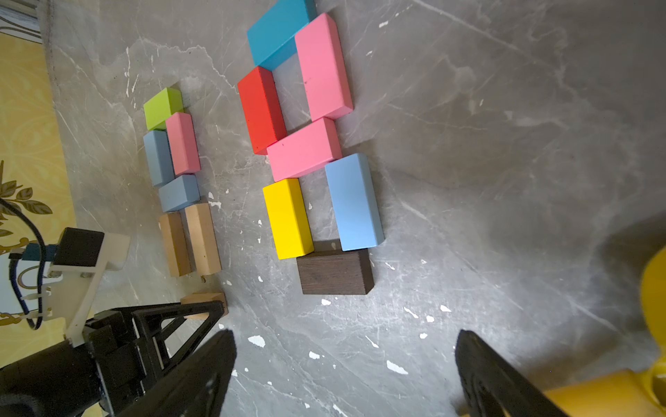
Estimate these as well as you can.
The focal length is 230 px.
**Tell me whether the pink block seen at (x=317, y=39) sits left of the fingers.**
yes

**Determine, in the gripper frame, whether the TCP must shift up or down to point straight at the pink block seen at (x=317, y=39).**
up

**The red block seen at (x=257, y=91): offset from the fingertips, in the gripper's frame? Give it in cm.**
left by 6.9 centimetres; up by 8.2 centimetres; forward by 14.9 centimetres

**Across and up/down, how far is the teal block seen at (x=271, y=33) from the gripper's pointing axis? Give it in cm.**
left by 5.4 centimetres; up by 12.0 centimetres

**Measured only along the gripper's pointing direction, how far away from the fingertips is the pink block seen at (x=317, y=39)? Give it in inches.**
5.1 inches

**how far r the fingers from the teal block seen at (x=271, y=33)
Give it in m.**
0.203 metres

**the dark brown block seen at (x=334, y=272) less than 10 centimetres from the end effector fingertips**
yes

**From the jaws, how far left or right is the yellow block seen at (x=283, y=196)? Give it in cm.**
left by 4.8 centimetres

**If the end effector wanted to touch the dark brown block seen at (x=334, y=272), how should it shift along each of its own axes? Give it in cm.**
left by 0.5 centimetres; down by 3.1 centimetres; forward by 7.6 centimetres

